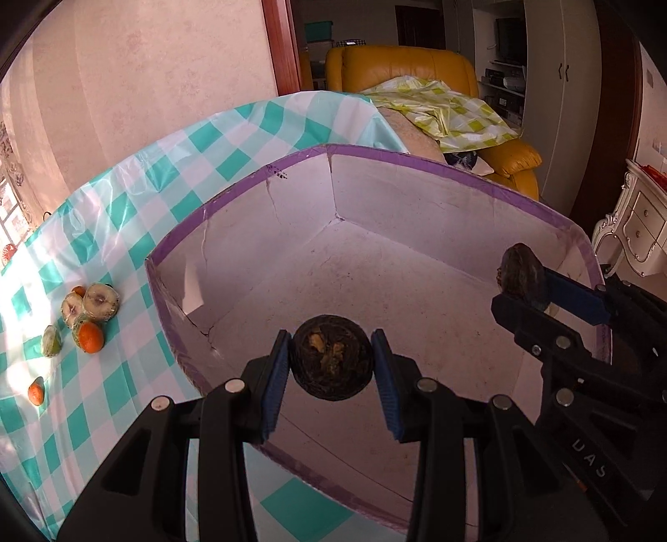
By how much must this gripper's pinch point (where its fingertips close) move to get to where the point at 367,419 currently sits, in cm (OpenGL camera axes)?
(2.8, -8.2, -5.3)

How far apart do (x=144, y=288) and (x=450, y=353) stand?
41.1 centimetres

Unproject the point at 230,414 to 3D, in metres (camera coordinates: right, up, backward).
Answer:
(-0.030, -0.042, -0.064)

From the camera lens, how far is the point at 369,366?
4.17 inches

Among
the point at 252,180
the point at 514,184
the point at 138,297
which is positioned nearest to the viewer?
the point at 252,180

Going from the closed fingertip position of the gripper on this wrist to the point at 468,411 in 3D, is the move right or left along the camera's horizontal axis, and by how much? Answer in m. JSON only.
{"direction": "right", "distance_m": 0.046}

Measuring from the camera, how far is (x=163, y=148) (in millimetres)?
376

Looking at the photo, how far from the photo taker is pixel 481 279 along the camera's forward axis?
0.863ft

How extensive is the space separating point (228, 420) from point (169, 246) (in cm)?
17.7

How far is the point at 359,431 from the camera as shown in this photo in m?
0.177

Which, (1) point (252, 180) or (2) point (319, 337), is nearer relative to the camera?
(2) point (319, 337)

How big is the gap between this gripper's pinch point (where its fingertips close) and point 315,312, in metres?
0.130

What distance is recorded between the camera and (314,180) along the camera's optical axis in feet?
0.983

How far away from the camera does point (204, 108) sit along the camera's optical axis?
593mm

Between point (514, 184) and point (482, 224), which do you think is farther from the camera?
point (514, 184)

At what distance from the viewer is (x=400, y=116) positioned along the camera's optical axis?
2.433 ft

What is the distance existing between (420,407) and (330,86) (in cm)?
142.2

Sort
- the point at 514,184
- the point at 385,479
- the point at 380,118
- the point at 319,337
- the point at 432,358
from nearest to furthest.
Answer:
the point at 319,337, the point at 385,479, the point at 432,358, the point at 380,118, the point at 514,184

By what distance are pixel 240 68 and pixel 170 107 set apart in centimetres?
27.3

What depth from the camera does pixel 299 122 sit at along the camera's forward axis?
1.158ft

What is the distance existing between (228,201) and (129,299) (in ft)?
0.809

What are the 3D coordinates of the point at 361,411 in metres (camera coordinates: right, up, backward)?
(0.024, -0.112, -0.188)

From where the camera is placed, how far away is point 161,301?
0.465 feet

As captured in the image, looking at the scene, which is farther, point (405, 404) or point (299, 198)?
point (299, 198)

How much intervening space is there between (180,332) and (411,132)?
84.0 cm

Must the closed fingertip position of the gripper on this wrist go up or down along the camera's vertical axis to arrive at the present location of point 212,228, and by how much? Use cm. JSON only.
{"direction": "up", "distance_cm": 7.9}

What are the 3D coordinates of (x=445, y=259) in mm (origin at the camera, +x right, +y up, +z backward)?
(134, 18, -284)
